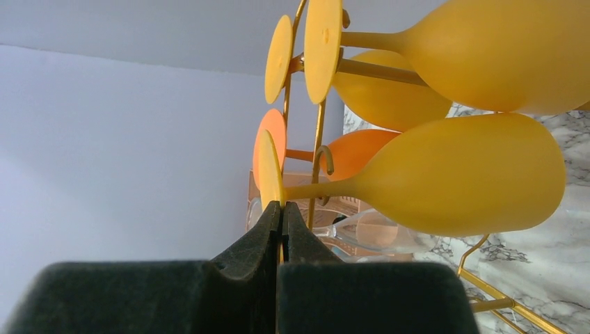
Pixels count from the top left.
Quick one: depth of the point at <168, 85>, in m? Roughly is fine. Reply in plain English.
Roughly 0.80 m from the viewpoint.
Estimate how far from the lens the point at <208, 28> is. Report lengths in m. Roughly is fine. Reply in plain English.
The point at <208, 28> sits about 0.61 m away.
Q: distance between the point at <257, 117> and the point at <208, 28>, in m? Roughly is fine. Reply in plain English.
Somewhere around 0.30 m.
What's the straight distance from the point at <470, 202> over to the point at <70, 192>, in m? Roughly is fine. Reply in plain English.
Around 0.88 m, point to point.
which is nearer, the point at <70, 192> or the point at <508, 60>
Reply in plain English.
Pretty sure it's the point at <508, 60>.
